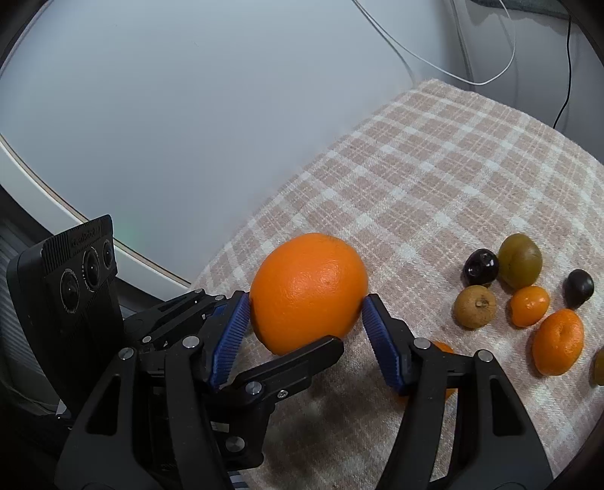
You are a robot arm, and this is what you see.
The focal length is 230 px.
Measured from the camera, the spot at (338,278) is 11.0 centimeters away.
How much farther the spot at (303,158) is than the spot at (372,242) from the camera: 9.1 centimeters.
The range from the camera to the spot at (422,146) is 19.5 centimeters.
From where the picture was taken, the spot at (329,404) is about 11.9 centimeters away.
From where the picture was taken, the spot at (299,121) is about 23.3 centimeters away.
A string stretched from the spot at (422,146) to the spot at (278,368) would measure 22.2 centimeters.
